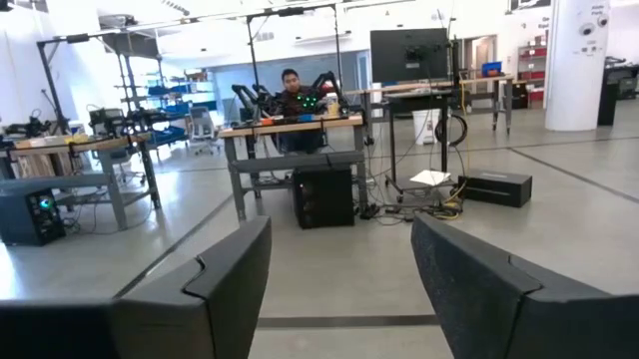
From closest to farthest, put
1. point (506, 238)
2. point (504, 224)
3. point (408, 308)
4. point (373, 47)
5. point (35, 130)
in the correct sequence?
point (408, 308), point (506, 238), point (504, 224), point (373, 47), point (35, 130)

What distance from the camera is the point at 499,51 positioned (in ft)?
15.752

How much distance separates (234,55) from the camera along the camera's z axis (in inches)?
181.38

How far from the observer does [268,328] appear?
1.222m

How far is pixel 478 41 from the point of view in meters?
4.774

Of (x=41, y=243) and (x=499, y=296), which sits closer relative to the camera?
(x=499, y=296)

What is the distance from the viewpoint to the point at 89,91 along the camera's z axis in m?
4.280

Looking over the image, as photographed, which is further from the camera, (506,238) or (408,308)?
(506,238)

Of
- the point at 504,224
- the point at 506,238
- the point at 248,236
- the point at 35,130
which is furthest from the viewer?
the point at 35,130

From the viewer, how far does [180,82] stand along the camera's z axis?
455.0 centimetres

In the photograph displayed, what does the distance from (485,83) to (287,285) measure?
14.767 feet

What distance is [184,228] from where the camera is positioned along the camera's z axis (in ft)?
7.231

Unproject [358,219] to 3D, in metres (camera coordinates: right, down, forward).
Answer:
(0.267, 0.264, 2.107)

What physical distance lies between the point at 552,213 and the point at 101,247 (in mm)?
2732

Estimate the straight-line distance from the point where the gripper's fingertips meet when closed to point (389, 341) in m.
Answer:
1.146

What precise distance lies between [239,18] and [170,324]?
5098 millimetres

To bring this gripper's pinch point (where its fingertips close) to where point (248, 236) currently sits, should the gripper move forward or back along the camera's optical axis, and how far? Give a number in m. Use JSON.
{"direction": "back", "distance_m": 0.021}

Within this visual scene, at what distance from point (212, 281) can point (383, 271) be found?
5.010 ft

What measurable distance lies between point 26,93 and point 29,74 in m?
0.242

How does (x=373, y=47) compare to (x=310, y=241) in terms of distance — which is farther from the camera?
(x=373, y=47)

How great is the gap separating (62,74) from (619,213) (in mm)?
5579

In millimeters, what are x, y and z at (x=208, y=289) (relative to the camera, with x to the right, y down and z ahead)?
(-21, 21, 61)

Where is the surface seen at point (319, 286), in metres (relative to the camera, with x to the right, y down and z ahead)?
(0.006, 0.478, 1.442)

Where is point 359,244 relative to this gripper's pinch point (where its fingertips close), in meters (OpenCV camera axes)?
(0.221, 0.342, 1.673)

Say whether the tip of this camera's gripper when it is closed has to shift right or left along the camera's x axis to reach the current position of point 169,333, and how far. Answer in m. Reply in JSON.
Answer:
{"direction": "left", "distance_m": 0.031}

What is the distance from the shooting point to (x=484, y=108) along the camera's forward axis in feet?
15.944

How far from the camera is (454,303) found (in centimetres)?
8.1
